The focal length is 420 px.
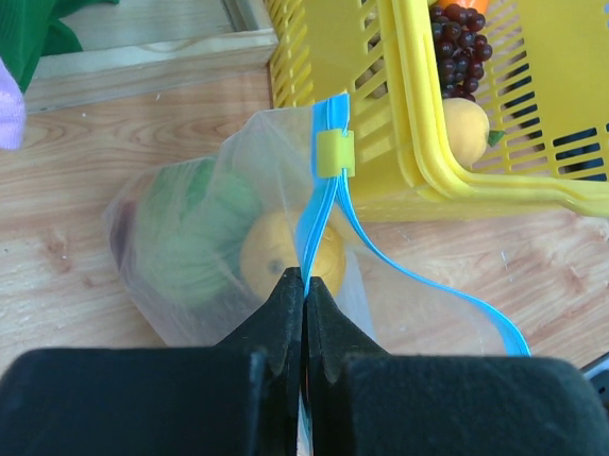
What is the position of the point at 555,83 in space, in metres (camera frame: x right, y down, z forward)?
(0.260, -0.150, 0.425)

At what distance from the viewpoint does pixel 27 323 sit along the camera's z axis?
0.302m

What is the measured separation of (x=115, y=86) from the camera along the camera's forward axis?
340mm

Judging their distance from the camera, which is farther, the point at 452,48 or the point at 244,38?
the point at 452,48

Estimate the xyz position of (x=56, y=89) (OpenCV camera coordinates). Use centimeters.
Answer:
(-18.6, -10.4, 31.0)

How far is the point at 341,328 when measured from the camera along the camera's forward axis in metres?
0.093

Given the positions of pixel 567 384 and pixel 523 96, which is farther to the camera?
pixel 523 96

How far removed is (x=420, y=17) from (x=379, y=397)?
19.5 cm

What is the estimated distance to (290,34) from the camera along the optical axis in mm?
359

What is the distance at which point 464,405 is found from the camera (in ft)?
0.104

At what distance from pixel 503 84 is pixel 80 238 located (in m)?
0.465

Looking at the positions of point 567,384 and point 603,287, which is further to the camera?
point 603,287

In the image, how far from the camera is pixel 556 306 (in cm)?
56.4

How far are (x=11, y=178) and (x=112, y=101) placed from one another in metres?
0.101

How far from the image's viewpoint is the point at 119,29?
14.44 inches

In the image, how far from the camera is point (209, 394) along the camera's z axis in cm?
3.2

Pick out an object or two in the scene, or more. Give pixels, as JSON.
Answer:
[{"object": "bag", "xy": [188, 241]}]

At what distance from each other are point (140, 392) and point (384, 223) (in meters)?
0.440
